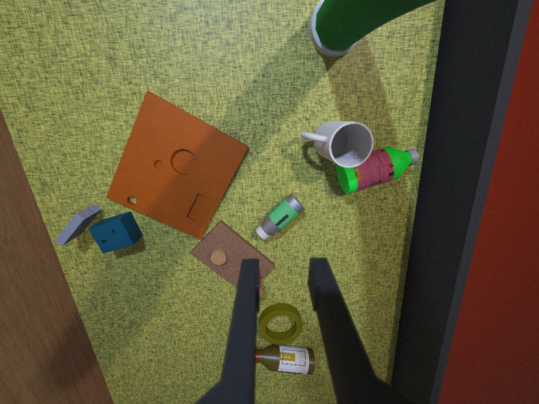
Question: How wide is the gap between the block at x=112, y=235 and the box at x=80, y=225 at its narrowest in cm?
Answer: 1.2 centimetres

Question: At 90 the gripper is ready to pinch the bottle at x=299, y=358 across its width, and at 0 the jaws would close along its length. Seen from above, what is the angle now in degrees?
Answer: 12°

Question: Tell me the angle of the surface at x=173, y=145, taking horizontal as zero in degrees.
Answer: 1°

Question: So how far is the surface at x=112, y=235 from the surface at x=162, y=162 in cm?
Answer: 16.9 centimetres

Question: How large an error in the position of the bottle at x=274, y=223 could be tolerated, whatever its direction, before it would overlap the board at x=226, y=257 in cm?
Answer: 3.9 centimetres

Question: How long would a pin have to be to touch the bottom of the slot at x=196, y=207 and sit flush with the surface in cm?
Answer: 0.6 centimetres

